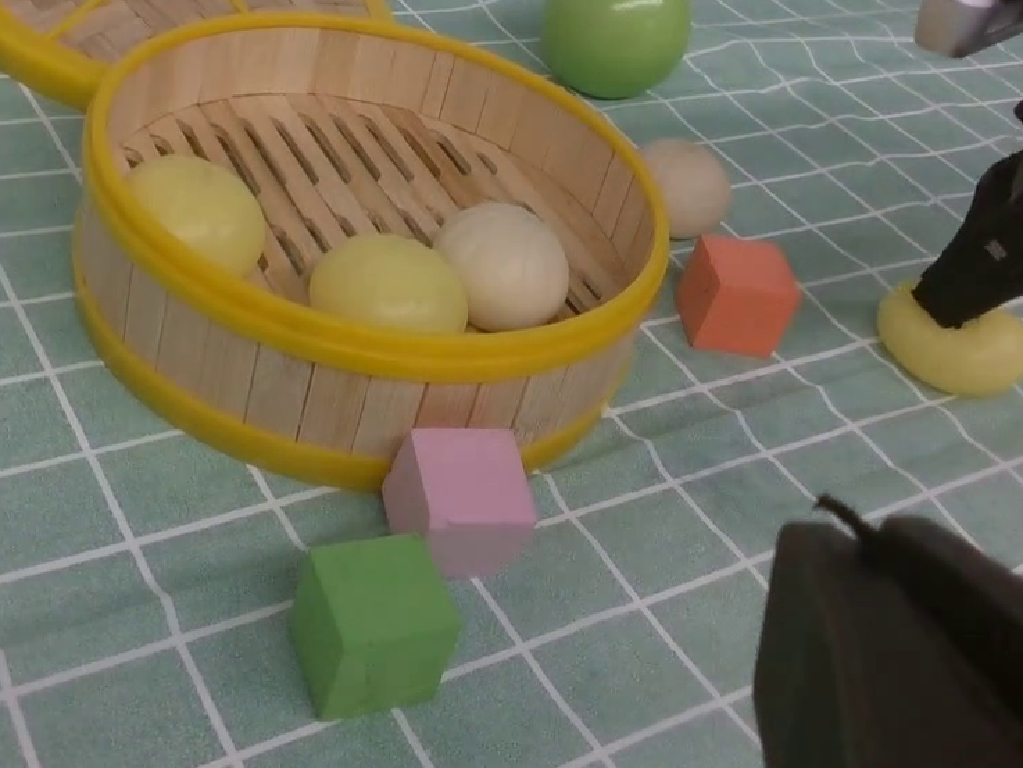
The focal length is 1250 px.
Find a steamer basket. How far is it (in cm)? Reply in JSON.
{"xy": [381, 127], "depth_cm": 55.0}
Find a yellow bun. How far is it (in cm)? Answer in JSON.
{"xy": [972, 359], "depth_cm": 51.4}
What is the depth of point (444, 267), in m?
0.429
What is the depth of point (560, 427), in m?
0.429
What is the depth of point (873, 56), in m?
0.813
